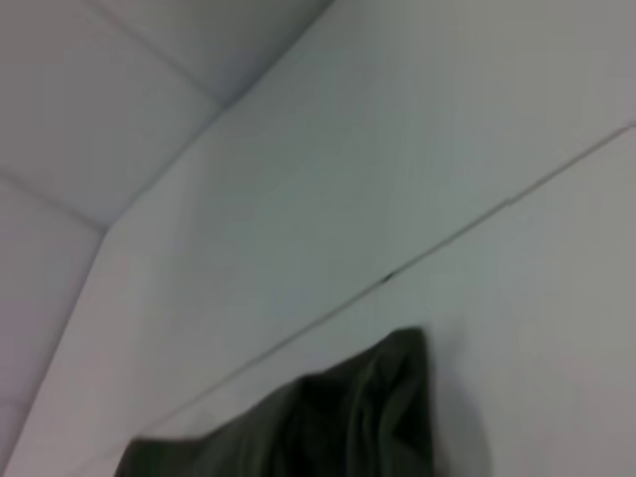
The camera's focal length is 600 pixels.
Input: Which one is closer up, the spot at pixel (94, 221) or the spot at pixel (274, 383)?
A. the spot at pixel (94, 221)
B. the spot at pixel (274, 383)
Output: B
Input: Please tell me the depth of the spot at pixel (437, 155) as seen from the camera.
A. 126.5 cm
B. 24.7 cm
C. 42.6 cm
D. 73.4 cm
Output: C
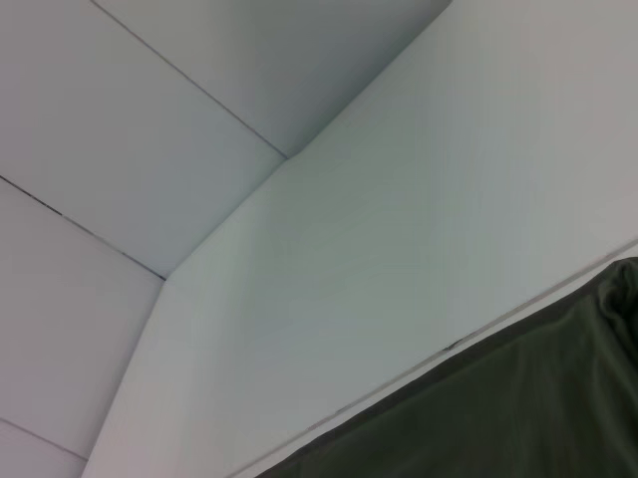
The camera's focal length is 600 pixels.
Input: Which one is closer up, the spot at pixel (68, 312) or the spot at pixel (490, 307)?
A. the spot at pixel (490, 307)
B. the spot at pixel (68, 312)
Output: A
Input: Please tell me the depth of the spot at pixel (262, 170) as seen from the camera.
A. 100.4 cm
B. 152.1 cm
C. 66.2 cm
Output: A
